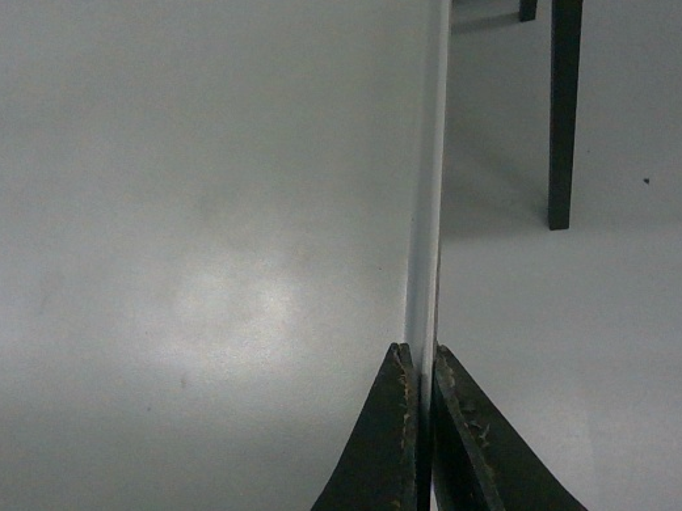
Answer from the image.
Which one is less deep in the scene, the spot at (349, 170) or the spot at (133, 184)? Use a full sentence.
=> When the spot at (349, 170) and the spot at (133, 184) are compared by distance to the camera, the closer is the spot at (349, 170).
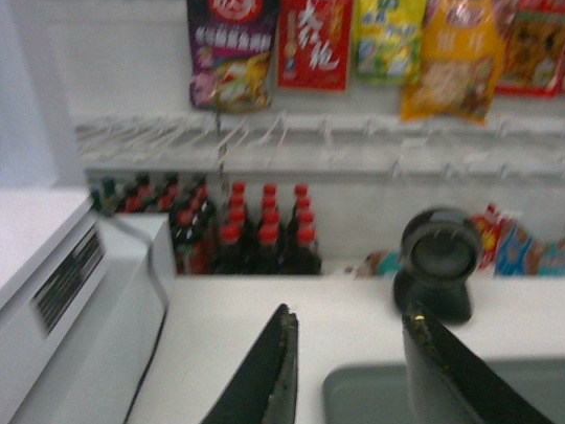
Which one is less deep in the scene, the spot at (44, 269) or the spot at (530, 157)? Use a full sentence.
=> When the spot at (44, 269) and the spot at (530, 157) are compared by distance to the camera, the closer is the spot at (44, 269).
